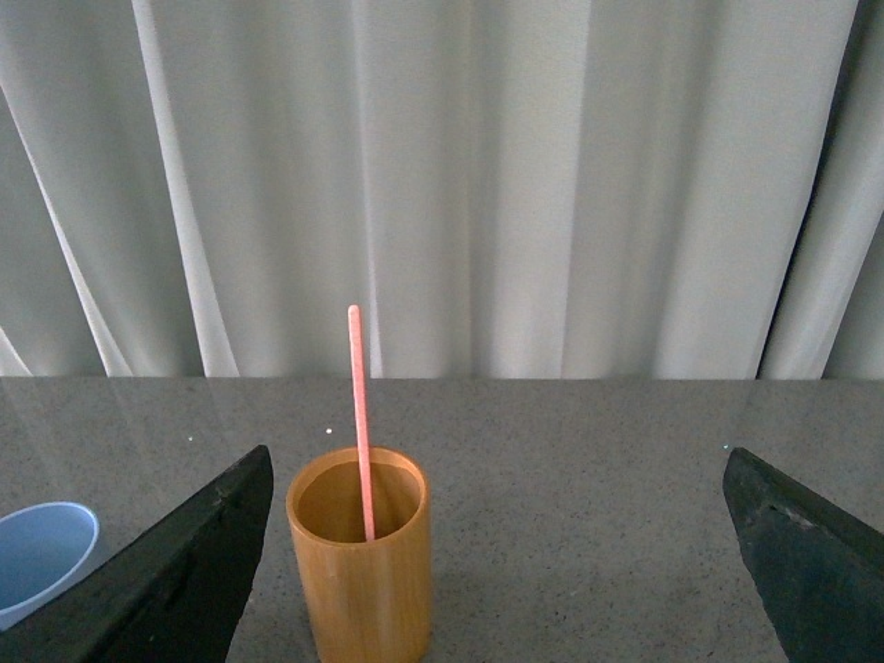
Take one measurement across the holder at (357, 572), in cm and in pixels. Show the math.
Physical size: about 7.5 cm
Edges: (297, 557), (429, 553)
Size in pixels = sqrt((429 - 297)^2 + (557 - 553)^2) = 132 px
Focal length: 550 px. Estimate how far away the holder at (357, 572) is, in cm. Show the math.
Depth = focal length * physical size / size in pixels = 550 * 7.5 / 132 = 31.2 cm
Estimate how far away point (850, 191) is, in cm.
52.3
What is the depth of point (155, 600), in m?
0.066
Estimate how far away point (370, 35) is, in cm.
45.8
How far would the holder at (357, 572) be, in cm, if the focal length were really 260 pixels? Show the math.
Depth = focal length * physical size / size in pixels = 260 * 7.5 / 132 = 14.8 cm
